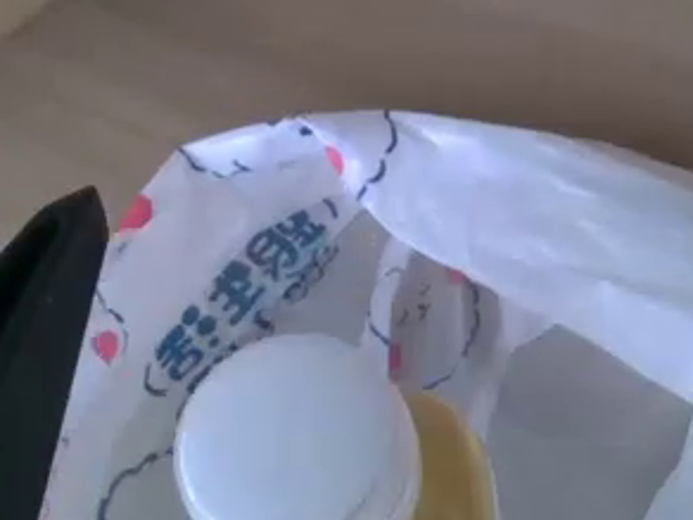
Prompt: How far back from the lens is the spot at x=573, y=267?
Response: 25.7 centimeters

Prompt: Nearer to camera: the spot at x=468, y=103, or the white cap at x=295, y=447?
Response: the white cap at x=295, y=447

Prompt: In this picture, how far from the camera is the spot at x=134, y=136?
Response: 42.8 centimeters

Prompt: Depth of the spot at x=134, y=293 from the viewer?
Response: 27.9 centimeters

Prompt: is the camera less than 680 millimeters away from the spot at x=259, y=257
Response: yes

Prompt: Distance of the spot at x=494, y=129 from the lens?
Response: 28.5 centimeters

